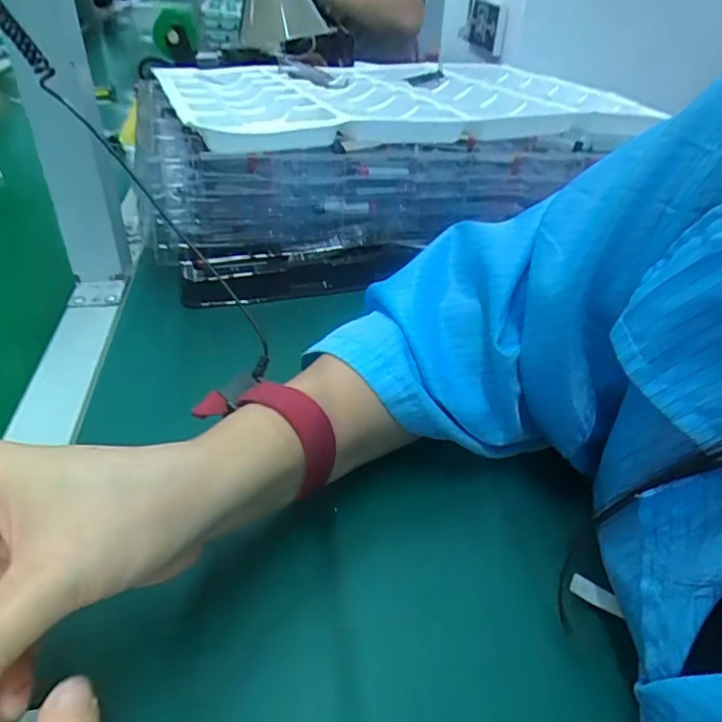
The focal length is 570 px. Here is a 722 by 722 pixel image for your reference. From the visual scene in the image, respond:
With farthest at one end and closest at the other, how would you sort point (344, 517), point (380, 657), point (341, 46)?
point (341, 46)
point (344, 517)
point (380, 657)

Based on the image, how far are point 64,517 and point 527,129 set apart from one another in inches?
18.00

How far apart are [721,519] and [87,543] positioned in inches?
8.31

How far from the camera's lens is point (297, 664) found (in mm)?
258

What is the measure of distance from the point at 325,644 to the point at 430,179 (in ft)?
1.240

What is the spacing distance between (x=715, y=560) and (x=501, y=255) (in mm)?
162

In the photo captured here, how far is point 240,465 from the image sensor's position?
22.3cm

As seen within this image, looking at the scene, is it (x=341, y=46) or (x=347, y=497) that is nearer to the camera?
(x=347, y=497)

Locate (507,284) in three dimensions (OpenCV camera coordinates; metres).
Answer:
(0.072, -0.037, 0.278)

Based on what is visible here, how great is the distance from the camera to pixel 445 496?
12.27 inches

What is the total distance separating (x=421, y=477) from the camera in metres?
0.315

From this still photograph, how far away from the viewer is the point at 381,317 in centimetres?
31.0

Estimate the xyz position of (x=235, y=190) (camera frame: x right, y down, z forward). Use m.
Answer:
(-0.100, -0.136, 0.454)

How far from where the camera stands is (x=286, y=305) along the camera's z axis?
47.8cm

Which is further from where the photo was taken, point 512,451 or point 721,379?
point 512,451

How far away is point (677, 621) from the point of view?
7.62 inches

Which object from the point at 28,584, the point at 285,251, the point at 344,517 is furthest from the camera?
the point at 285,251

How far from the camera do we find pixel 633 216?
230 mm

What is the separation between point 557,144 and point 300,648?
510 mm

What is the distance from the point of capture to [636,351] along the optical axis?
8.11 inches

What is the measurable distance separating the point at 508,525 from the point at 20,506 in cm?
22.7

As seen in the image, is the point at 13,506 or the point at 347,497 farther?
the point at 347,497

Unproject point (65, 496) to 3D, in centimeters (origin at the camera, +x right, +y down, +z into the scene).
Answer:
(-9.7, 4.4, 18.5)
